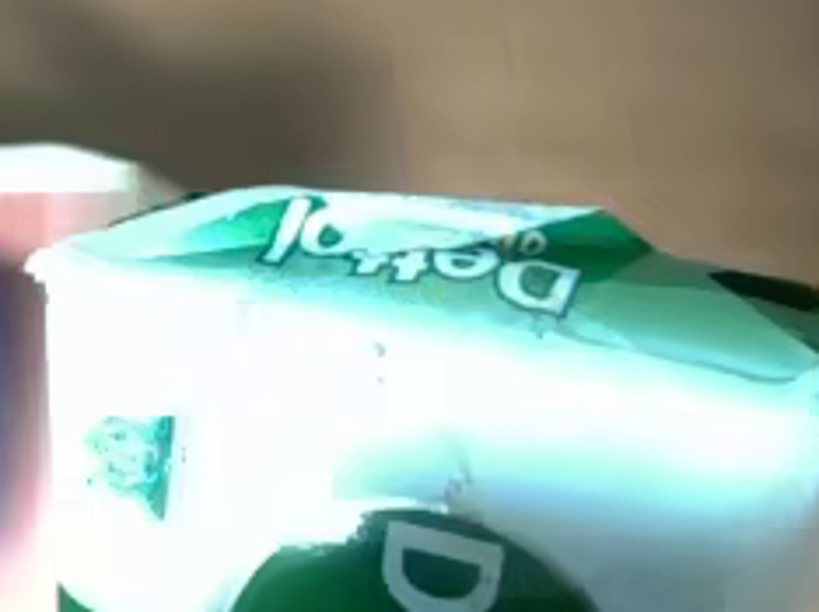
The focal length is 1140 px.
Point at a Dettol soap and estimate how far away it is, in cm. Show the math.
Pixel: (463, 438)
Edges: (64, 596), (806, 596)
Size in pixels = 806 - 64 = 742 px
Actual size ≈ 4.5 cm
Depth = focal length · actual size / size in pixels = 1140 · 4.5 / 742 = 6.9 cm
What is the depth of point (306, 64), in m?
0.300
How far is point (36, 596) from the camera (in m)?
0.307
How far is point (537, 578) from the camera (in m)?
0.064
